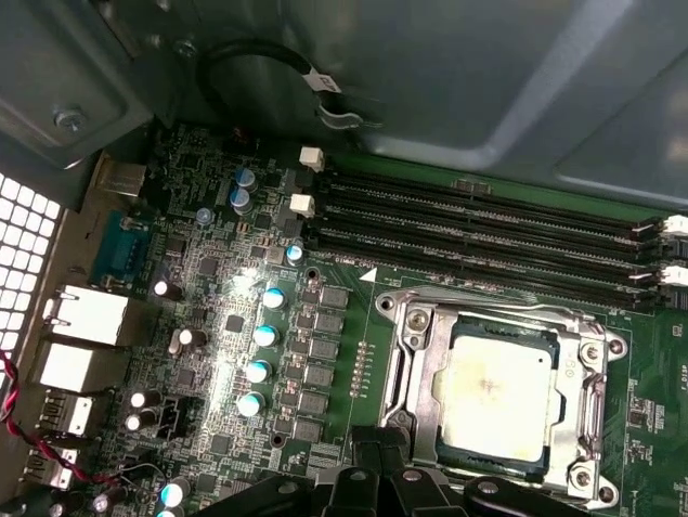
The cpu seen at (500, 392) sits sixteen centimetres from the camera.
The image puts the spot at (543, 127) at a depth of fifteen centimetres.
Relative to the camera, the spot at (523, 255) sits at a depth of eighteen centimetres.
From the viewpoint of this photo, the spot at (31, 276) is fourteen centimetres away.
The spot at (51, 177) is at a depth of fourteen centimetres.
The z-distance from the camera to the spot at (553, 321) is seventeen centimetres.
